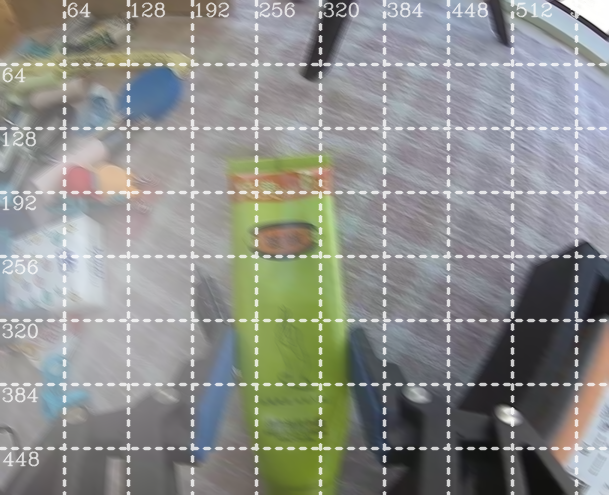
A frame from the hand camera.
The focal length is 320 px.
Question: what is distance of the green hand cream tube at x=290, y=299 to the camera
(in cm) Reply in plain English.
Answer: The camera's distance to the green hand cream tube at x=290, y=299 comes out to 12 centimeters.

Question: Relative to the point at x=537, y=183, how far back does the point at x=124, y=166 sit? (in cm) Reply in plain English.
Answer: Seen from the camera, the point at x=124, y=166 lies further off than the point at x=537, y=183 by about 3 centimeters.

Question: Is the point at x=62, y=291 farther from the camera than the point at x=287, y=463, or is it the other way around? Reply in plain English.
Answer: Of the point at x=62, y=291 and the point at x=287, y=463, the more remote from the camera is the point at x=62, y=291.

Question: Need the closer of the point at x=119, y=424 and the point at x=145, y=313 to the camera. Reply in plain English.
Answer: Of the point at x=119, y=424 and the point at x=145, y=313, the shallower in depth is the point at x=119, y=424.

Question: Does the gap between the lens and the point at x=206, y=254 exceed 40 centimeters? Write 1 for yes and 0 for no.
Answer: 0

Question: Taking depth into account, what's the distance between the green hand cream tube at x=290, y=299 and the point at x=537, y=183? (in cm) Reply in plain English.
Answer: Taking depth into account, the green hand cream tube at x=290, y=299 and the point at x=537, y=183 are 16 centimeters apart.

